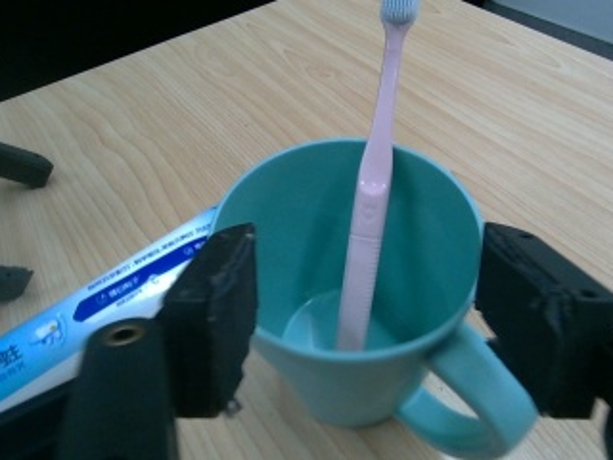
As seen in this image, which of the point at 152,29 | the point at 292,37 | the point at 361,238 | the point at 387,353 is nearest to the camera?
the point at 387,353

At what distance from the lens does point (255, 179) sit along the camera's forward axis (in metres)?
0.151

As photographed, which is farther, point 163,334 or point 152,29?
point 152,29

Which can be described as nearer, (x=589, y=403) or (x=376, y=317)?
(x=589, y=403)

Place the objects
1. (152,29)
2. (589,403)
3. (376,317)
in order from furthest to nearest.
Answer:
1. (152,29)
2. (376,317)
3. (589,403)

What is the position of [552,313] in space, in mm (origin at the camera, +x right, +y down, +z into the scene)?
(43, 14, 69)

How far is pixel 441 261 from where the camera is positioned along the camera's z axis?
0.527ft

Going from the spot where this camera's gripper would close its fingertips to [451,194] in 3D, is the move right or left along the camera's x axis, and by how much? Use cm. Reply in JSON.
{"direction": "right", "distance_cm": 3.4}

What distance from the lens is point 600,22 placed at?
1.268m

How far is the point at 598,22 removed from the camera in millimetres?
1272

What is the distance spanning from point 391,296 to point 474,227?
3.67 inches

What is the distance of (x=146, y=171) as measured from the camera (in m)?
0.312

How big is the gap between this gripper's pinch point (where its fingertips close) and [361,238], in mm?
41

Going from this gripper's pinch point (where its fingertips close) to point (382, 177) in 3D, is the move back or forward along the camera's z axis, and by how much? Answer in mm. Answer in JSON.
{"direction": "forward", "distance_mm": 34}

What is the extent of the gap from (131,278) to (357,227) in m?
0.129

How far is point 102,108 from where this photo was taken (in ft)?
1.214

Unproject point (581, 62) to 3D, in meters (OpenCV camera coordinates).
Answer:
(0.240, -0.147, 0.347)

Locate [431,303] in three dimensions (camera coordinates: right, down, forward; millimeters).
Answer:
(54, 32, 177)

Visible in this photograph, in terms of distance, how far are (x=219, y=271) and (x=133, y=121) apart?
12.47 inches

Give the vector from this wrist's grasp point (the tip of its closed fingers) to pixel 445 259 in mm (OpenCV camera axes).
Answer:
(37, 5, 45)

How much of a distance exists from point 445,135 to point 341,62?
0.434ft

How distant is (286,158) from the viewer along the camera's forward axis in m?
0.155

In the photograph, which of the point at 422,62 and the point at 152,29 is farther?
the point at 152,29

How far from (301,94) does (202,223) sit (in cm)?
16.4

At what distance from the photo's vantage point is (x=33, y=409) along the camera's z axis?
6.4cm

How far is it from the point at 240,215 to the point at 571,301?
10.9 centimetres

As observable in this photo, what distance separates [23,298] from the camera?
0.254m
